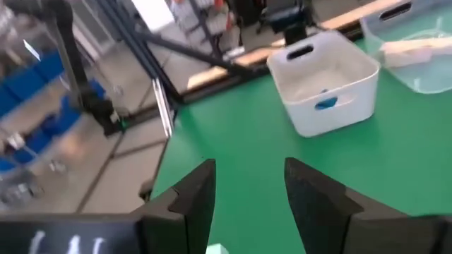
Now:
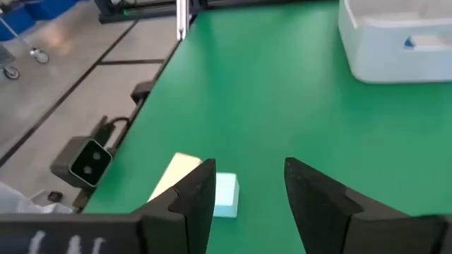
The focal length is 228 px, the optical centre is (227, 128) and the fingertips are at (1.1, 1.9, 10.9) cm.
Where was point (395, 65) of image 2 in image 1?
[320, 121]
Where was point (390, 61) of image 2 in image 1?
[315, 119]
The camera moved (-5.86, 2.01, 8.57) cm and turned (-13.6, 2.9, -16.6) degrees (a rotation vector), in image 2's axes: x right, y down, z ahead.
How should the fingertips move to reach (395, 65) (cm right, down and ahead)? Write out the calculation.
Same point in image 1: (320, 121)
Lens distortion: small
Corrected for the turn = (320, 121) rotated by (13.6, -2.9, 16.6) degrees = (315, 93)
Shift in x = 315 - 395 = -80 px
Pixels from centre = 315 - 227 = 88 px
Depth = (focal length * move right - pixels from centre * move ahead) / shift = (228 * (-5.86) - 88 * 8.57) / (-80) = (-1336.08 - 754.16) / (-80) = -2090.24 / (-80) = 26.1 cm
Right of the camera: about 19.5 cm
Down from the camera: about -7.3 cm
From the fingertips = (right, down, depth) - fingertips = (19.5, -7.3, 26.1) - (1.1, 1.9, 10.9) = (18.4, -9.2, 15.2) cm
Would the fingertips close on that exact spot? no
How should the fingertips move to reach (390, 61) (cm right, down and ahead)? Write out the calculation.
Same point in image 1: (315, 119)
Lens distortion: small
Corrected for the turn = (315, 119) rotated by (13.6, -2.9, 16.6) degrees = (311, 89)
Shift in x = 311 - 390 = -79 px
Pixels from centre = 311 - 227 = 84 px
Depth = (focal length * move right - pixels from centre * move ahead) / shift = (228 * (-5.86) - 84 * 8.57) / (-79) = (-1336.08 - 719.88) / (-79) = -2055.96 / (-79) = 26.0 cm
Right of the camera: about 18.9 cm
Down from the camera: about -7.8 cm
From the fingertips = (right, down, depth) - fingertips = (18.9, -7.8, 26.0) - (1.1, 1.9, 10.9) = (17.8, -9.7, 15.1) cm
Would the fingertips close on that exact spot? no
